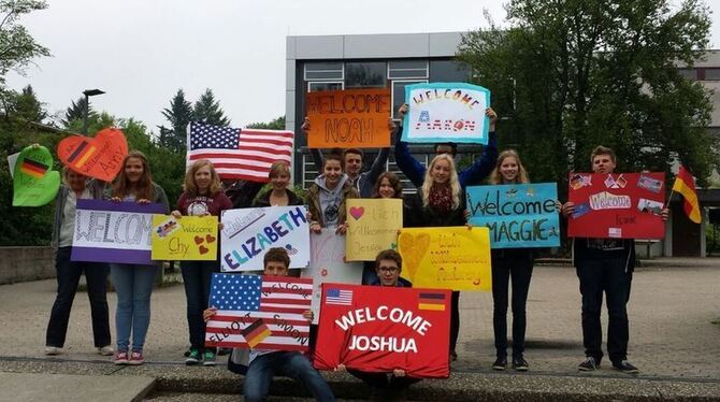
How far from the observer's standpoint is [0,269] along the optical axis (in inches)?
720

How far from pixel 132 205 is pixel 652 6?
95.8ft

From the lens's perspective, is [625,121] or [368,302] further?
[625,121]

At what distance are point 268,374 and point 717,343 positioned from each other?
5.59 m

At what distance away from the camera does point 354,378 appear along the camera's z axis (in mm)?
5965

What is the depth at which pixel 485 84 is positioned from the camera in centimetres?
3216

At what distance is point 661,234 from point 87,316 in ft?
26.5

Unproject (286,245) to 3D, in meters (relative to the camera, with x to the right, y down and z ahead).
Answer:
(-0.65, 0.39, 6.20)

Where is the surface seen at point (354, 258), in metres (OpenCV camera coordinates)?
(-0.05, 0.50, 6.12)

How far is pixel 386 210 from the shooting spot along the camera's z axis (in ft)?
20.3

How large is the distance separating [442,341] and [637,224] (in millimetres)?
2187

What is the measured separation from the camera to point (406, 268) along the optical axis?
6.20 meters

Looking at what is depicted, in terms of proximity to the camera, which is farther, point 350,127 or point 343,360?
point 350,127

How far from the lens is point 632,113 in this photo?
31.3m

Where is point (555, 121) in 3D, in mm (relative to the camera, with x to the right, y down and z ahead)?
(8722, -3532, 31578)

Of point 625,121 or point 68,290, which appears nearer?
point 68,290

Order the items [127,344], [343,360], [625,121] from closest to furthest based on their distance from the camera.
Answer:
[343,360] < [127,344] < [625,121]

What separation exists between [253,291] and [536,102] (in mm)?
27744

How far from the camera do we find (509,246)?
6238 millimetres

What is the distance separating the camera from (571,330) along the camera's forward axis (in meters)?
9.45

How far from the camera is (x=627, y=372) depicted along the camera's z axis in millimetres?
6211

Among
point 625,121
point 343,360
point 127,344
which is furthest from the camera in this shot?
point 625,121

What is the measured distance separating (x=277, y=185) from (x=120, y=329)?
1.92m
